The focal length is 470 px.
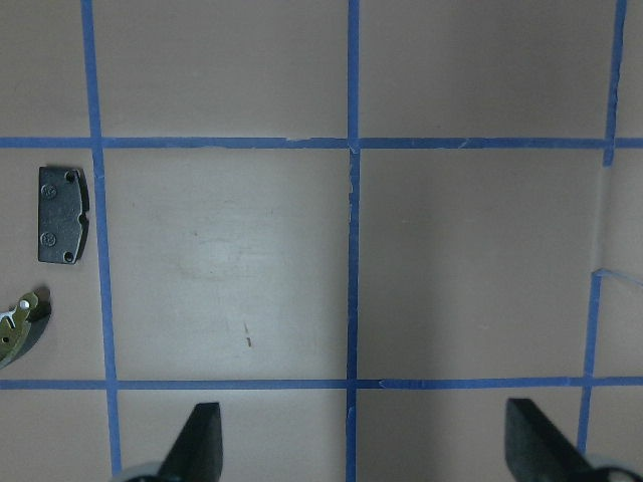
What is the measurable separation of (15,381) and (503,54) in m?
0.57

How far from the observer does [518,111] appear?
17.10 inches

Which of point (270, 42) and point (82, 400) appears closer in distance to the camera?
point (270, 42)

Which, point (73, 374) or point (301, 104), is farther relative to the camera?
point (73, 374)

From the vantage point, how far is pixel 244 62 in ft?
1.39

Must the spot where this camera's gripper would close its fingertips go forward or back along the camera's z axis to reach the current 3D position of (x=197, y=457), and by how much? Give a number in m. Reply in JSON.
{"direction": "back", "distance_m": 0.041}

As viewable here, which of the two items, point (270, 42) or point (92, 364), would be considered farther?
point (92, 364)

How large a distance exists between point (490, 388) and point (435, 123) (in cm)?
27.1

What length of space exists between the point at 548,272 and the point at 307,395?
26.8cm

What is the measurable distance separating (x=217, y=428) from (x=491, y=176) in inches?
14.81

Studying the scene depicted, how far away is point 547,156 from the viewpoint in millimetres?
441

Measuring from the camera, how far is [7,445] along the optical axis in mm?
476

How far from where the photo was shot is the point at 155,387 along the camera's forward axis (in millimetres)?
469

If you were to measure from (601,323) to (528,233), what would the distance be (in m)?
0.12

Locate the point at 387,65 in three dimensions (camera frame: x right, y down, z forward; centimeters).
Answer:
(5.8, -16.2, 42.7)

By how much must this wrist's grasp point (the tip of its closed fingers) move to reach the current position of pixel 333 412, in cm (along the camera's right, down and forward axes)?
(-0.3, 11.5, 31.5)

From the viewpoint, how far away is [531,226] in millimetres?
450

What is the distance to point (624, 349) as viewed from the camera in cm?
47.1

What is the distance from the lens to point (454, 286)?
0.46 m

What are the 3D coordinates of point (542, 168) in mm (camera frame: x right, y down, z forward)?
(207, -71, 442)

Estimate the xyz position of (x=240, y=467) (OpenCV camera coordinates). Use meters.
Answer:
(-0.087, 0.233, 0.483)

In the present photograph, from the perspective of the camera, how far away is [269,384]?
47.0 centimetres

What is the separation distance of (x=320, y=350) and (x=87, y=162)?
0.29m

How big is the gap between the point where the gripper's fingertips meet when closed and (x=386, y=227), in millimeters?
301

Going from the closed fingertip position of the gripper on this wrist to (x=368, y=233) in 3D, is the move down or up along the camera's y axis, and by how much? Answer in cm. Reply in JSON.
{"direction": "up", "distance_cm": 6.7}
